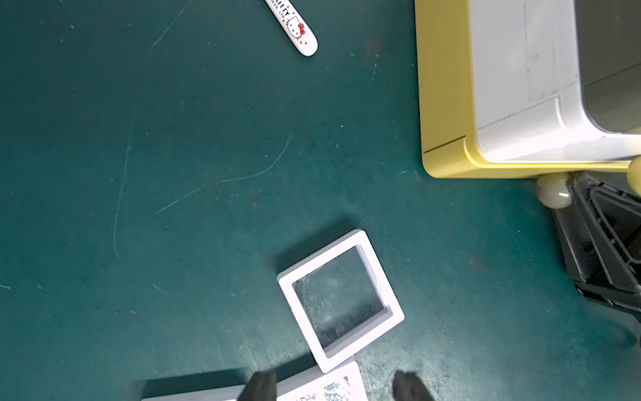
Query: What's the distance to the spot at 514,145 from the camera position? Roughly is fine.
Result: 7 inches
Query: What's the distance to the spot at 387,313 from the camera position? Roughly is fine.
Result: 10 inches
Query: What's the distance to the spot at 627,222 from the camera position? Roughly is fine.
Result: 9 inches
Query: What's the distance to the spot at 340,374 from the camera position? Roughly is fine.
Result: 9 inches
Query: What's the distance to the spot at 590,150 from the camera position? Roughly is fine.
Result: 7 inches
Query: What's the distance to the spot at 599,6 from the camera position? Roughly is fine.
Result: 5 inches
